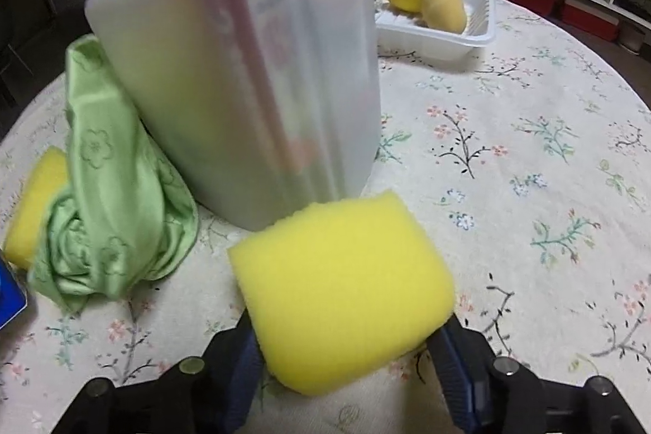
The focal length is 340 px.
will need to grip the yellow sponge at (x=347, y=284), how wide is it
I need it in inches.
Probably around 2.5 inches.
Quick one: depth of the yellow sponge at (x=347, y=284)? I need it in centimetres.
10.2 centimetres.
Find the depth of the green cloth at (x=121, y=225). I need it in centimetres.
Its depth is about 10.3 centimetres.
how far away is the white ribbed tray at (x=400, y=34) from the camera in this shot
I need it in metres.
0.224 metres from the camera.
